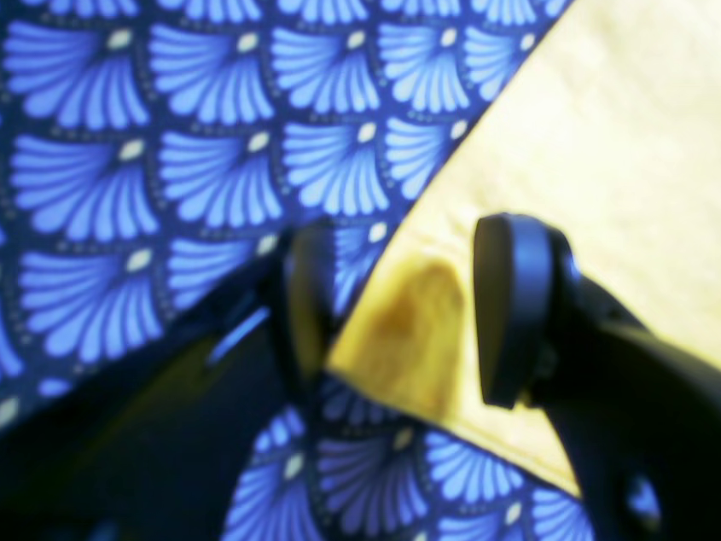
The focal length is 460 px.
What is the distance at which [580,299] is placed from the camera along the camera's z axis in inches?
3.20

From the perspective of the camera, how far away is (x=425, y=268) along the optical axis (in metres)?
0.133

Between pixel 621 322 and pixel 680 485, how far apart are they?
0.027 meters

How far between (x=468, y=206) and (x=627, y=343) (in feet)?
0.243

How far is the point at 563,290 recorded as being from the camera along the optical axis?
0.082 metres

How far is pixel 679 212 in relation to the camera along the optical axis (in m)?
0.136

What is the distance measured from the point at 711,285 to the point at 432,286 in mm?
91

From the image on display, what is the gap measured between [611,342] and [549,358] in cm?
1.5

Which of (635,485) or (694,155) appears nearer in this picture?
(635,485)

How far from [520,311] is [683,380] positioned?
0.029 meters

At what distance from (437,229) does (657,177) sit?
7.3 cm

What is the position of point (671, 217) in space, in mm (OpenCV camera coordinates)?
(98, -17, 136)

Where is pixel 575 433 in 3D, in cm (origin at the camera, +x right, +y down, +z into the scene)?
(4.0, 3.0, 8.1)

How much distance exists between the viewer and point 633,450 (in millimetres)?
66

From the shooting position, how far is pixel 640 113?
0.453 feet

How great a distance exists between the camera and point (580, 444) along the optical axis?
0.080 metres

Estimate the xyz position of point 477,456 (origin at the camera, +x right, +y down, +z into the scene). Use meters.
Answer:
(0.034, 0.054, 0.130)

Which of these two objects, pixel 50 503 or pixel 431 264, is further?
pixel 431 264

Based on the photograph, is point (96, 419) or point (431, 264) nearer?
point (96, 419)

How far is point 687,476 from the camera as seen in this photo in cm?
5.6

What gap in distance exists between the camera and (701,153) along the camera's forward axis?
138 mm
